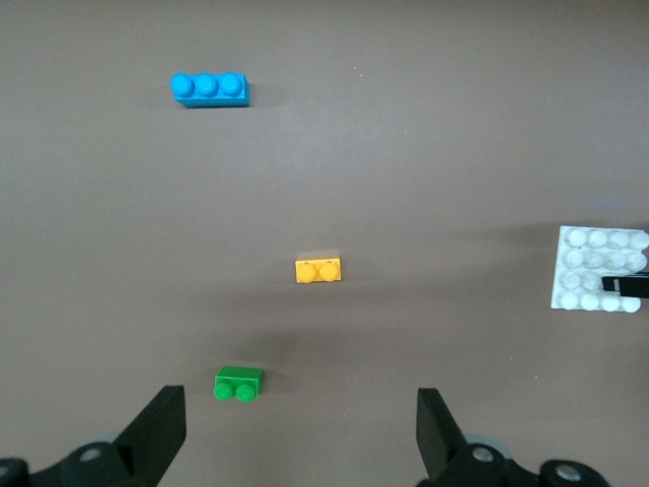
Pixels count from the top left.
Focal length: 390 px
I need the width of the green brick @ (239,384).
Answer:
6.7 cm.
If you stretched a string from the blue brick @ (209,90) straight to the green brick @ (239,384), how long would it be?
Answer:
40.4 cm.
